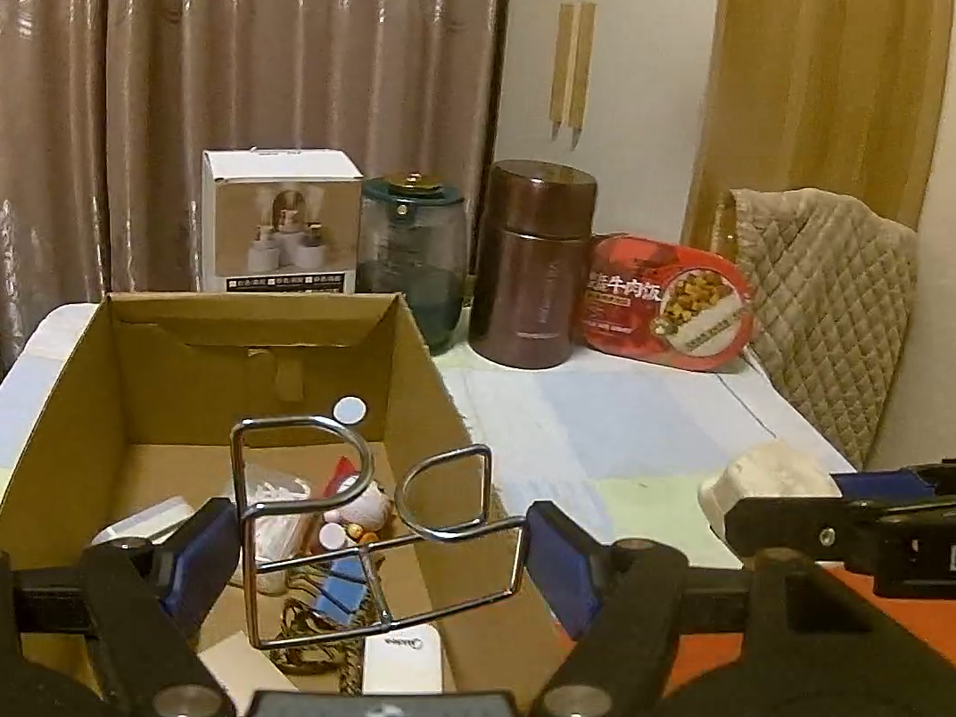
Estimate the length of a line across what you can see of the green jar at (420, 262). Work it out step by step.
Actual size ≈ 11.0 cm
Opposite edges: (359, 259), (467, 265)
Size in the image = √((467 − 359)² + (265 − 259)²) = 108 px
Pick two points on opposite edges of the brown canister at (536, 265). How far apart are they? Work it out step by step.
Actual size ≈ 11.1 cm
Opposite edges: (478, 258), (587, 272)
Size in the image = √((587 − 478)² + (272 − 258)²) = 110 px
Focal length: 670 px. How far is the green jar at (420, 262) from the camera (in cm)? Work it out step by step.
Distance = focal length × actual size / size in the image = 670 × 11.0 / 108 = 68.2 cm
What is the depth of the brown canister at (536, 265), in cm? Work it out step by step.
Distance = focal length × actual size / size in the image = 670 × 11.1 / 110 = 67.6 cm
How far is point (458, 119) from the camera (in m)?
1.50
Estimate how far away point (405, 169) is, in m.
1.53
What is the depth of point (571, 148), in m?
1.09
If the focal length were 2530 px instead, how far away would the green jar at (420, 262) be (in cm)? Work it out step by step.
Distance = focal length × actual size / size in the image = 2530 × 11.0 / 108 = 257.7 cm
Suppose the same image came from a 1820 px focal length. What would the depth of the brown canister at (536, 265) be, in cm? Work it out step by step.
Distance = focal length × actual size / size in the image = 1820 × 11.1 / 110 = 183.7 cm
